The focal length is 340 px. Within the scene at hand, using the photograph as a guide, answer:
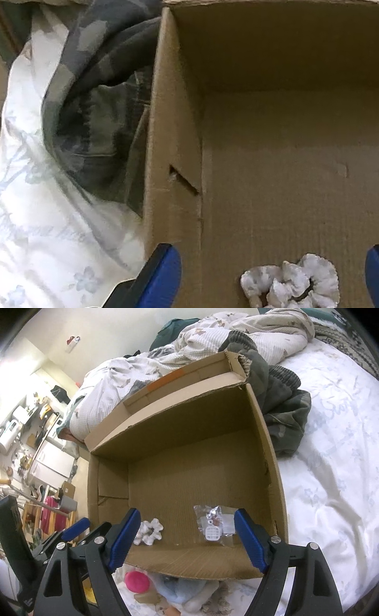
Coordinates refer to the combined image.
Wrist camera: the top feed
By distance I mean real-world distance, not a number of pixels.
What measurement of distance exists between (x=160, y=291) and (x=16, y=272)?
0.722 ft

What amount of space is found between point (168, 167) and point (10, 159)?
23.9cm

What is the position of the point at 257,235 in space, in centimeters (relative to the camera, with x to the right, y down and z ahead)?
(4.5, 5.6, 22.7)

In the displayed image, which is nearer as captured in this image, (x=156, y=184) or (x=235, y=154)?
(x=156, y=184)

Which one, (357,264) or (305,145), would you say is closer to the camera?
(357,264)

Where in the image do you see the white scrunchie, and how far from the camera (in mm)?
(291,295), 189 mm

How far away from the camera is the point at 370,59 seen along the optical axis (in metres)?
0.199

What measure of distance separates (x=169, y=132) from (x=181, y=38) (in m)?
0.061

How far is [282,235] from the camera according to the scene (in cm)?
22.3

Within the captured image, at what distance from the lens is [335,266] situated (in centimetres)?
20.7

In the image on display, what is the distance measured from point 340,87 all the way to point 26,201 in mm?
286

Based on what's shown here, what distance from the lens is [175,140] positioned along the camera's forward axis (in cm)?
18.5

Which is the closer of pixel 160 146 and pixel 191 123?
pixel 160 146

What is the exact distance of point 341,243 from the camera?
0.211 metres

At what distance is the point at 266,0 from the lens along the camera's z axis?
162 mm

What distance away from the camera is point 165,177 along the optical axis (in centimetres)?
16.4

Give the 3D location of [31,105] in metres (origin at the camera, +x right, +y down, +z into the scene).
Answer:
(-0.181, -0.053, 0.357)

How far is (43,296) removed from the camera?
23.8 cm

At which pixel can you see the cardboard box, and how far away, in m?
[332, 46], 0.192 m
